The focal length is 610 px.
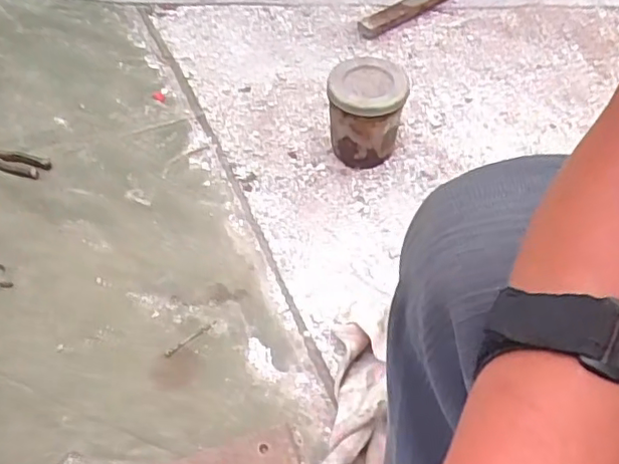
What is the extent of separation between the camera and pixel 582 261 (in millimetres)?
222

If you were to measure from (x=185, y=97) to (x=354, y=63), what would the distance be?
36.6 centimetres

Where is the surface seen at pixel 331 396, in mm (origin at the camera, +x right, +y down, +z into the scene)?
(26, 200, 747)

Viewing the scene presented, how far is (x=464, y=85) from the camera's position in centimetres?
113.2

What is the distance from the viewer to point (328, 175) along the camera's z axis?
1018 millimetres

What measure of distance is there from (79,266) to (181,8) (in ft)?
2.423

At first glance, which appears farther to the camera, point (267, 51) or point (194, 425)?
point (267, 51)

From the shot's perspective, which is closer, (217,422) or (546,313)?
(546,313)

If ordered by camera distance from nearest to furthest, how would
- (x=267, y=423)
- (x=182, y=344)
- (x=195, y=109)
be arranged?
(x=267, y=423) < (x=182, y=344) < (x=195, y=109)

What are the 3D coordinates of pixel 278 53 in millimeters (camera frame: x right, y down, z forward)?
(-62, -360, 1236)

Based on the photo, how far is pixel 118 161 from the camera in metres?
1.018

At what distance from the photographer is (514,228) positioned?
0.293m

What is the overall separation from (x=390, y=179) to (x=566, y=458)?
2.750ft

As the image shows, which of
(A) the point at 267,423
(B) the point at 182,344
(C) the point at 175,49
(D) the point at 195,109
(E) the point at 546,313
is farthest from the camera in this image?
(C) the point at 175,49

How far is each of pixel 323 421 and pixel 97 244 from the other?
44.0 centimetres

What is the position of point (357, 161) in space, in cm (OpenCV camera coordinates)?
(8.0, -11.8, 102.3)

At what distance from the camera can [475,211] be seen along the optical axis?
0.309m

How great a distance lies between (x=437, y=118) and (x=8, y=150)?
0.746m

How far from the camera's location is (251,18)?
1.343 metres

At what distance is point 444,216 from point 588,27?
1.062 metres

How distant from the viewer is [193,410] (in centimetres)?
74.6

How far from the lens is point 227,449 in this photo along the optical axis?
0.701m

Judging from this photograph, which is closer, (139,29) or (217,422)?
(217,422)
